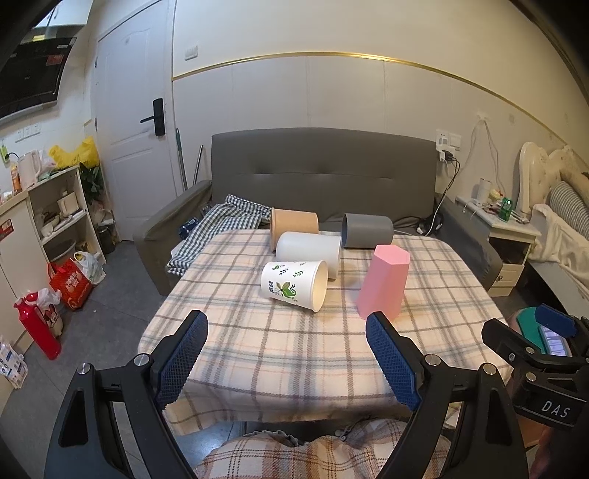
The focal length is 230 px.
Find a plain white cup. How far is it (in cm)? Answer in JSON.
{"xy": [309, 252], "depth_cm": 34.8}
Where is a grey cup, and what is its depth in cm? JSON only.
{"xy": [367, 230], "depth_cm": 42.6}
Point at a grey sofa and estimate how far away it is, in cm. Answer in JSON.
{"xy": [324, 170], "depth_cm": 100.6}
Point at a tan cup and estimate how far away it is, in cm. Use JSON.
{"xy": [293, 225], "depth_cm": 41.3}
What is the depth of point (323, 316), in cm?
30.5
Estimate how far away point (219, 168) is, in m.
1.094
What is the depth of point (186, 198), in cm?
99.8
